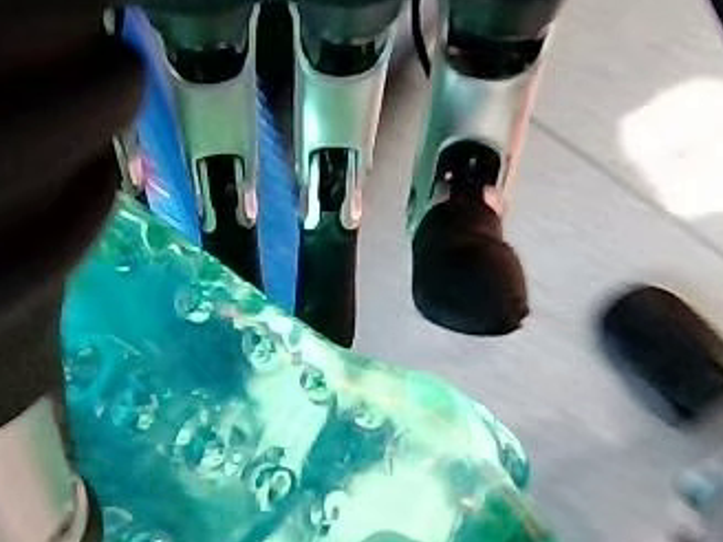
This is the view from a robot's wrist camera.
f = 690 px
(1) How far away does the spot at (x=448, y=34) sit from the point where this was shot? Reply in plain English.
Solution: The camera sees the spot at (x=448, y=34) at a depth of 5.2 inches.
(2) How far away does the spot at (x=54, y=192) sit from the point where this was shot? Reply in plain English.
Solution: The camera sees the spot at (x=54, y=192) at a depth of 2.2 inches.
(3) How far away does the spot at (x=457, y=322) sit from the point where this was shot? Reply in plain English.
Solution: The camera sees the spot at (x=457, y=322) at a depth of 5.4 inches.
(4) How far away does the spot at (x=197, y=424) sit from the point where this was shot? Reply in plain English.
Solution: The camera sees the spot at (x=197, y=424) at a depth of 4.4 inches.
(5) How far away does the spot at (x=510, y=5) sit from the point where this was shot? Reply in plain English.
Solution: The camera sees the spot at (x=510, y=5) at a depth of 4.3 inches.
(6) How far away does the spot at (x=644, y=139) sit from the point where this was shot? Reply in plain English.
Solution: The camera sees the spot at (x=644, y=139) at a depth of 26.3 inches.
